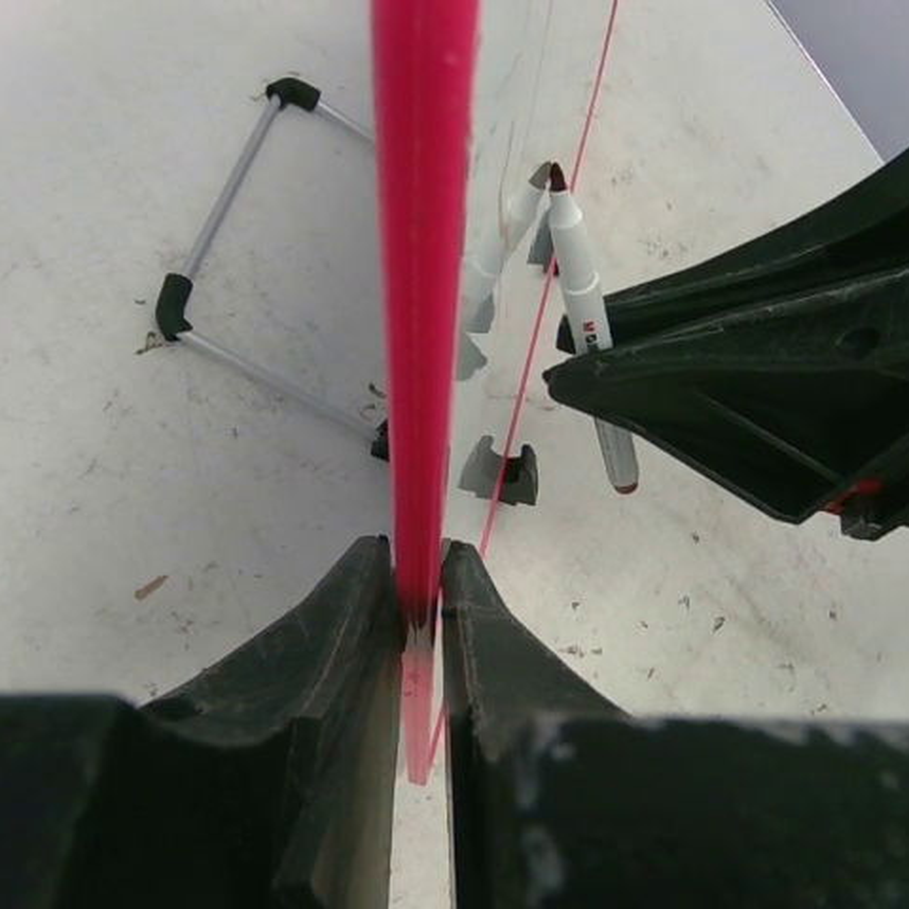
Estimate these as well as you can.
**gripper to the marker seen at (582, 283): go left or go right?**
right

**Would the gripper still be short of the marker seen at (582, 283) after advancing 6.1 inches in the direction it points? Yes or no?**
no

